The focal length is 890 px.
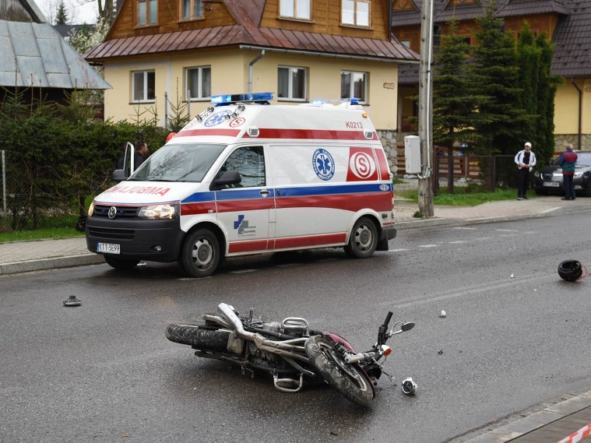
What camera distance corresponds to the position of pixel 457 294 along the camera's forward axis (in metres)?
11.1

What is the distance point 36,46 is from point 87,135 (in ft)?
28.1

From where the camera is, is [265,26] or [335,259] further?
[265,26]

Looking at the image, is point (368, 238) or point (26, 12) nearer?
point (368, 238)

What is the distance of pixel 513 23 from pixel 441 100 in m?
19.3

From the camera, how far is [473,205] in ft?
86.3

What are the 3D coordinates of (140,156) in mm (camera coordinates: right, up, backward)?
(-2933, 1223, -16887)

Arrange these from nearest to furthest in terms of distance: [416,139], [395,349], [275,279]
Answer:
1. [395,349]
2. [275,279]
3. [416,139]

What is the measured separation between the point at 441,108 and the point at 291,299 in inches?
811

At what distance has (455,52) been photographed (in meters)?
30.0

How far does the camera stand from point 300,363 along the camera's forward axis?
21.6 feet

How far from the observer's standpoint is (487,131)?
3057 centimetres

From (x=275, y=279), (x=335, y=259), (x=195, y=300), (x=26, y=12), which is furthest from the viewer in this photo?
(x=26, y=12)

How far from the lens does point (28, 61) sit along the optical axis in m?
23.8

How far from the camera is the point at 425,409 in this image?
20.9ft

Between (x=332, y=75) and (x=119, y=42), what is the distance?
8.93 m

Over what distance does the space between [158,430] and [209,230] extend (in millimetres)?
6973

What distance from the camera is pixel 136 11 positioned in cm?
3584

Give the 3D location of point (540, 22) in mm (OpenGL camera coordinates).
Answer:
(12411, 10086, -44950)

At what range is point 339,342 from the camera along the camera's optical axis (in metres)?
6.56

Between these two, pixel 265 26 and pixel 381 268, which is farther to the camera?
pixel 265 26

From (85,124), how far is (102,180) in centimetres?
135

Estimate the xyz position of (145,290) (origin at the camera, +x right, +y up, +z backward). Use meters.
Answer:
(-1.92, -0.88, -11.40)
